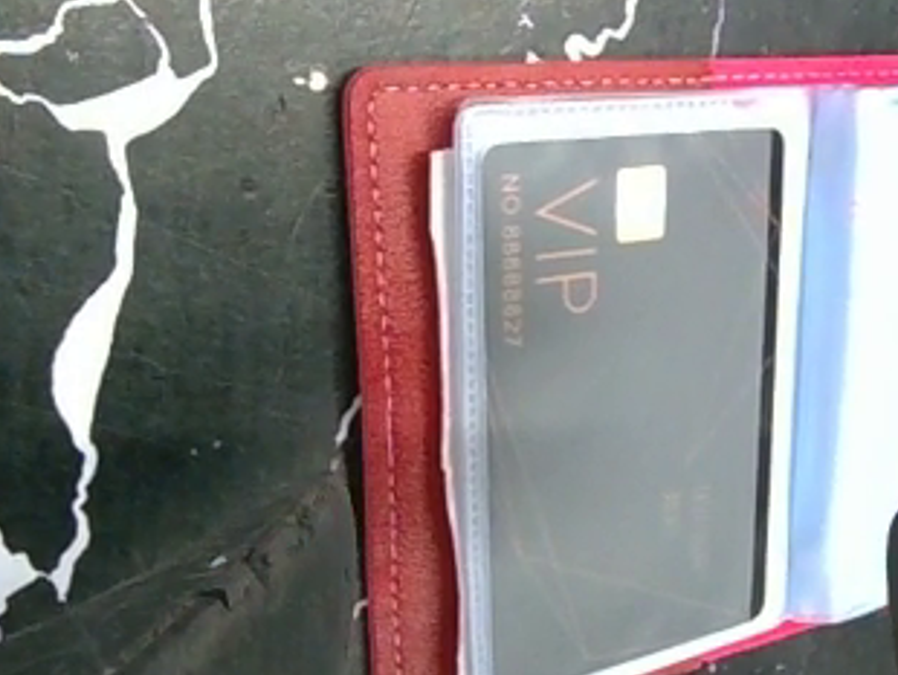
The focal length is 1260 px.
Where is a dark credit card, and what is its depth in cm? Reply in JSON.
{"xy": [627, 221], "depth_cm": 18.5}
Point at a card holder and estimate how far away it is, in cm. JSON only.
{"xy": [876, 91], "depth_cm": 20.4}
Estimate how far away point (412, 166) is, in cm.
17.2
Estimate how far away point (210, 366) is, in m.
0.169
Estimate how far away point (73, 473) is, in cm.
16.4
